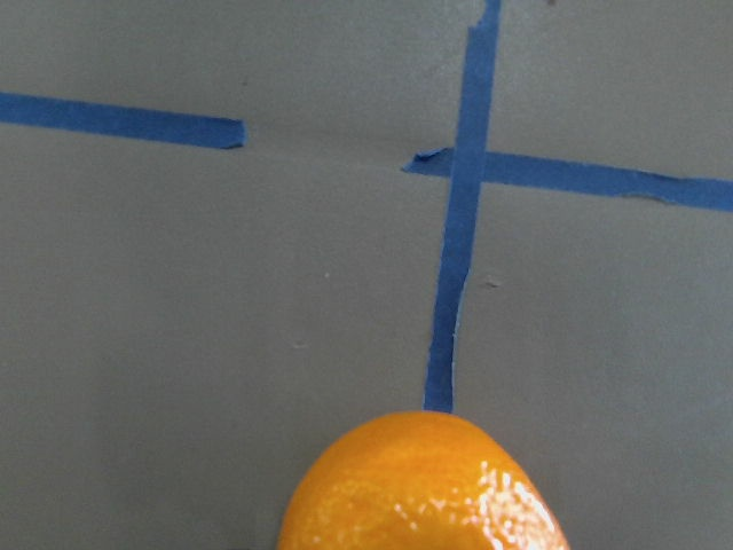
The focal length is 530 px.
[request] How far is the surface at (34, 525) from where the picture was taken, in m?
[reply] Close to 0.168 m.
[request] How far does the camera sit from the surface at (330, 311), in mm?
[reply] Approximately 172 mm.
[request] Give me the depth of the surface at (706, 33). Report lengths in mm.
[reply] 177 mm or so.
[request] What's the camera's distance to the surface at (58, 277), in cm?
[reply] The depth is 17.2 cm.
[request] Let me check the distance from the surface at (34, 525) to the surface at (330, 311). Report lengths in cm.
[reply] approx 11.6 cm
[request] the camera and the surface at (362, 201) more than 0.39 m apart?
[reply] no
